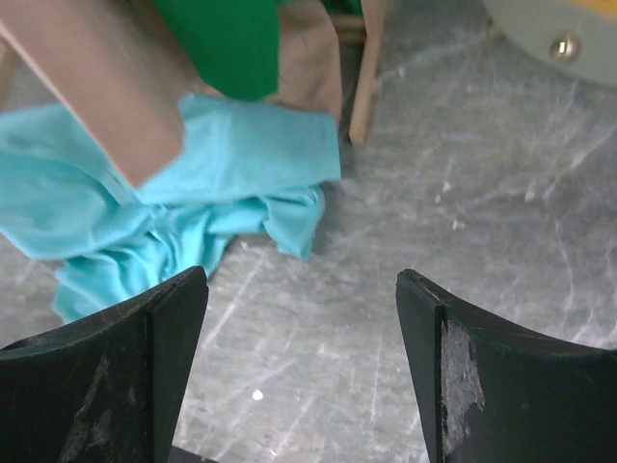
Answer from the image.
the surface at (29, 165) camera depth (cm): 41.2
camera-to-surface at (211, 152) distance (cm): 39.1
nearer the camera, the surface at (379, 64) or the surface at (144, 344): surface at (144, 344)
the surface at (379, 64)–the surface at (57, 172) distance (cm): 39.0
depth at the surface at (487, 36) (cm): 41.7
the surface at (57, 172) distance from lens (cm): 42.5
range the surface at (211, 152) to the surface at (29, 165) (cm): 20.9
the surface at (33, 211) depth value (cm): 43.5
